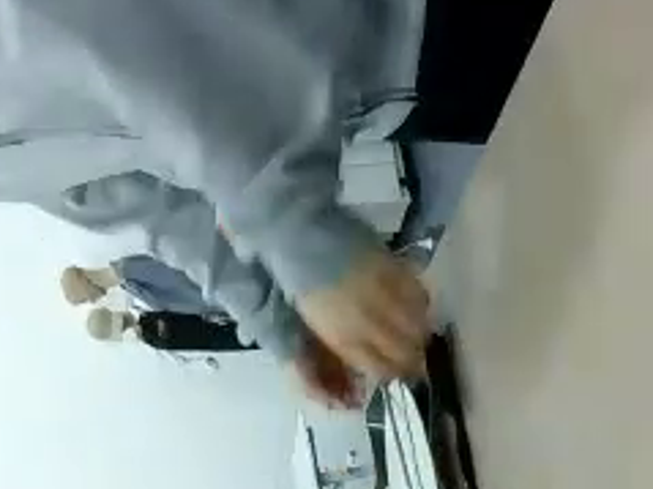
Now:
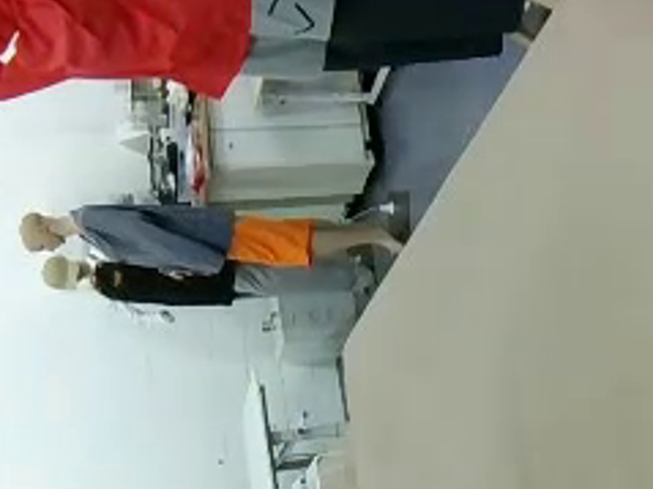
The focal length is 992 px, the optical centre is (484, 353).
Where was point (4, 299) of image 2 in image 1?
[49, 352]
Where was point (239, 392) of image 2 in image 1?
[287, 435]
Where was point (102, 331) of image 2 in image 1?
[148, 380]
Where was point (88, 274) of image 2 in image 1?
[132, 324]
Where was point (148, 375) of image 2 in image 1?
[197, 422]
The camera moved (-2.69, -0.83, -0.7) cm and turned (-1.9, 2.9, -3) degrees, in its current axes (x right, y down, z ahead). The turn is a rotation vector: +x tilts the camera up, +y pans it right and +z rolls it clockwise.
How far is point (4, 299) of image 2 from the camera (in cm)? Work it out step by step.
Same point in image 1: (49, 352)
Lens distortion: too large to triangulate
Depth by eye ≈ 517.3 cm
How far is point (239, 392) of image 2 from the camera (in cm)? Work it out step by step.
Same point in image 1: (287, 435)
Lens distortion: small
Corrected for the turn = (287, 435) rotated by (1.9, -2.9, 3) degrees = (231, 391)
Parallax in x = 231 − 239 = -8 px, too small to triangulate
Depth by eye ≈ 557.4 cm
